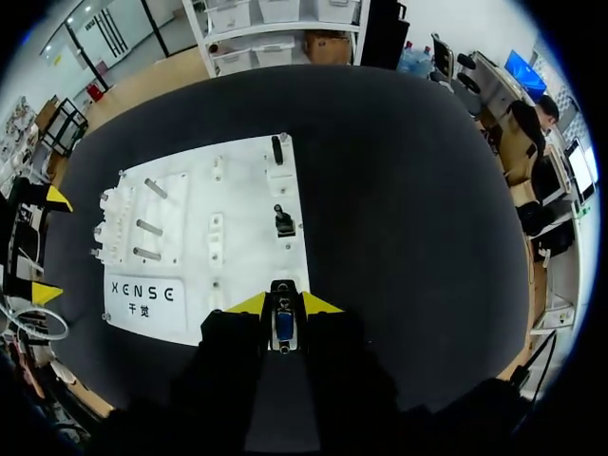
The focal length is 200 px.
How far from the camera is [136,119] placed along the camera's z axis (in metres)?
0.305

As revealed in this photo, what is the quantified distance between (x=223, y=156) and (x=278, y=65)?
135.7 cm

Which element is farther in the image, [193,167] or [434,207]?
[193,167]

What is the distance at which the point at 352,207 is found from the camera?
0.710 feet

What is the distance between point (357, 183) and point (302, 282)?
0.423ft

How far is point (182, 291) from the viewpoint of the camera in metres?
0.189

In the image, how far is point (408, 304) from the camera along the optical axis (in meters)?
0.178

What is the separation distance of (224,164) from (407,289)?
0.259 metres

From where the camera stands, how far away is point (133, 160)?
0.263m

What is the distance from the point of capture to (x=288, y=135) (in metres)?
0.246

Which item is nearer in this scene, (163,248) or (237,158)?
(163,248)

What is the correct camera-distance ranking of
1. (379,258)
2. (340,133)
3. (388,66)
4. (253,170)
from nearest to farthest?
1. (379,258)
2. (253,170)
3. (340,133)
4. (388,66)

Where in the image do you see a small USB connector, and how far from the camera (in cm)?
(283,327), 9.4 cm

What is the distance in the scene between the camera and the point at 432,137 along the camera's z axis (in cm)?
25.1

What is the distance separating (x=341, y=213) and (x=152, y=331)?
0.267m

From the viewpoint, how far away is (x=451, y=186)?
0.220 m

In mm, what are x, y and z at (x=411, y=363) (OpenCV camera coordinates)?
(134, 159, 154)

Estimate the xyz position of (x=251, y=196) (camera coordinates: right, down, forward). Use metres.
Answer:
(-0.046, -0.029, 0.221)
